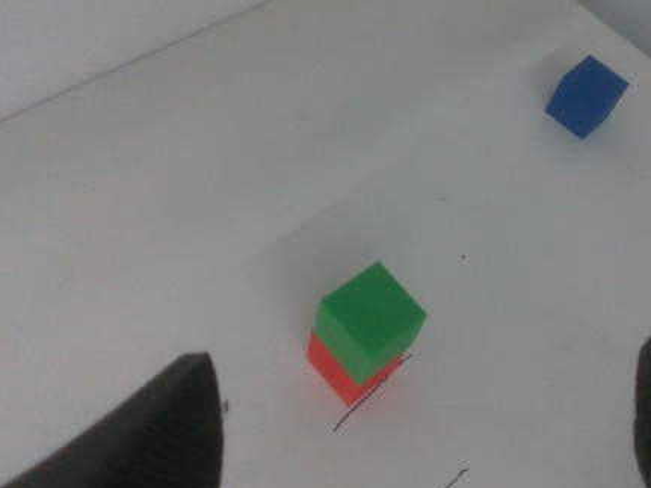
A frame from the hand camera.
1. what's the side-to-side gap from the fingers to the green cube
left 0.029 metres
2. how much further forward from the jaw tips to the green cube
0.283 metres
